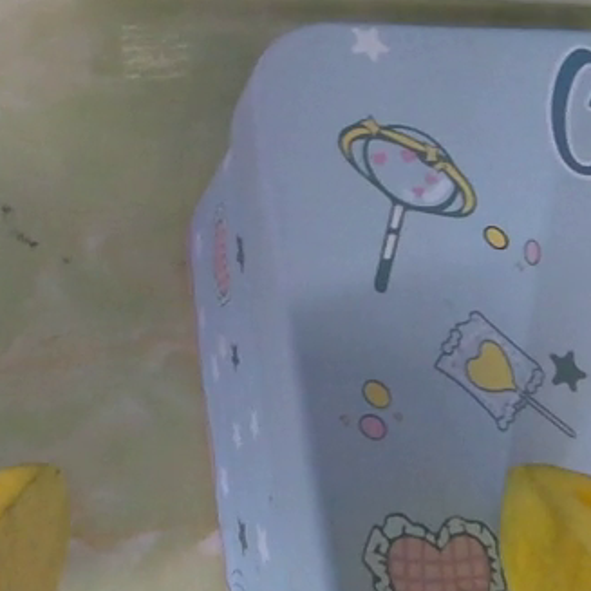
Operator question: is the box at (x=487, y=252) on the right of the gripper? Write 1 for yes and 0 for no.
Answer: 1
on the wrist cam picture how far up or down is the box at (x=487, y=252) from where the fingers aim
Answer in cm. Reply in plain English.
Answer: Roughly 2.0 cm up.
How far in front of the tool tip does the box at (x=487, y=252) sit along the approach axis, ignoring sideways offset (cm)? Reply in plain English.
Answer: About 2.0 cm.
